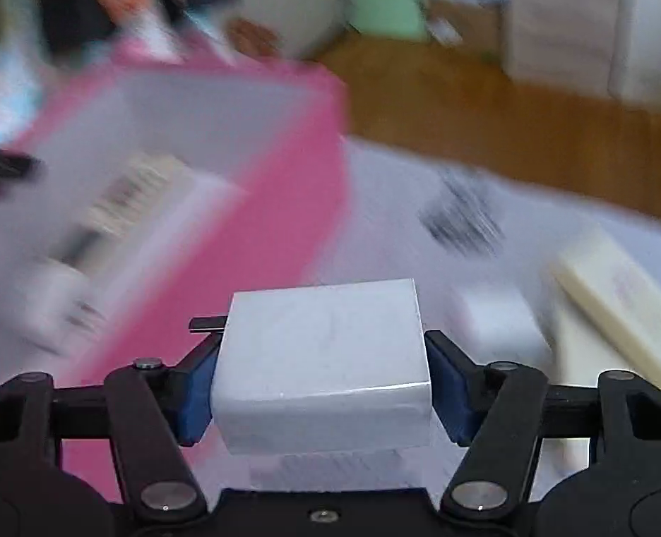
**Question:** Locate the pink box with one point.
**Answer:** (309, 174)

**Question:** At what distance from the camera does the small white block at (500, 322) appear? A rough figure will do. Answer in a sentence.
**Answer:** It's 11 inches away.

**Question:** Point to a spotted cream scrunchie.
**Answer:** I can't answer that: there isn't a spotted cream scrunchie in the photo.

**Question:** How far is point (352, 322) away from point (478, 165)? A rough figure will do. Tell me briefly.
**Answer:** ~62 inches

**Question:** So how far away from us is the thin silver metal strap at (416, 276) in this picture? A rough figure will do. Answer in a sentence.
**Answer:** I can't see the thin silver metal strap here.

